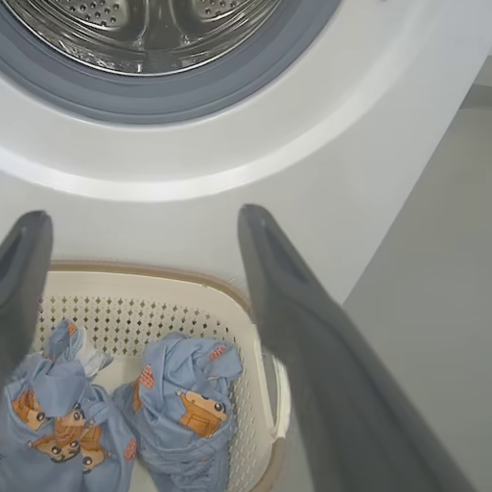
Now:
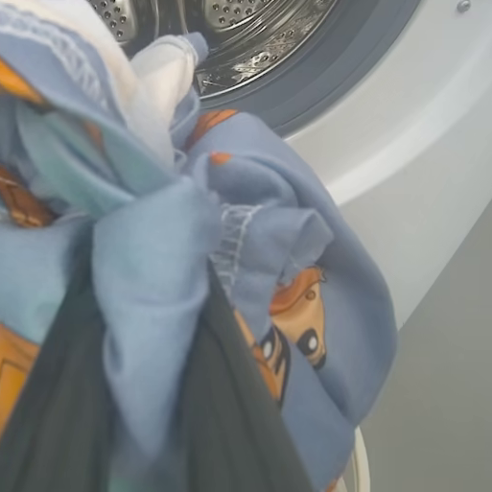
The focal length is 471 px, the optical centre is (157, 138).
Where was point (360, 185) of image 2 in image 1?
[295, 155]
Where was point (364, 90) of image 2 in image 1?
[302, 66]
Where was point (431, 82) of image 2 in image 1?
[360, 61]
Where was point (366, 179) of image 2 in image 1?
[305, 147]
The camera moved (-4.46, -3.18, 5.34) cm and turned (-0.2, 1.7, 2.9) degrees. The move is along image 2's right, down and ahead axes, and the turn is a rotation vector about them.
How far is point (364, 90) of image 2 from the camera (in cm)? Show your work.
In image 1: (302, 66)
Lens distortion: small
With the camera's turn undone = (302, 66) rotated by (0.2, -1.7, -2.9) degrees = (283, 58)
Parallax in x = 283 − 364 = -81 px
Pixels from centre = 283 − 157 = 126 px
Depth = (focal length × move right − pixels from centre × move ahead) ÷ parallax = (471 × (-4.46) − 126 × 5.34) ÷ (-81) = (-2100.66 − 672.84) ÷ (-81) = -2773.5 ÷ (-81) = 34.2 cm
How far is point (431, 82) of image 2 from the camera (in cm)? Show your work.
In image 1: (360, 61)
Lens distortion: small
With the camera's turn undone = (360, 61) rotated by (0.2, -1.7, -2.9) degrees = (340, 51)
Parallax in x = 340 − 431 = -91 px
Pixels from centre = 340 − 157 = 183 px
Depth = (focal length × move right − pixels from centre × move ahead) ÷ parallax = (471 × (-4.46) − 183 × 5.34) ÷ (-91) = (-2100.66 − 977.22) ÷ (-91) = -3077.88 ÷ (-91) = 33.8 cm
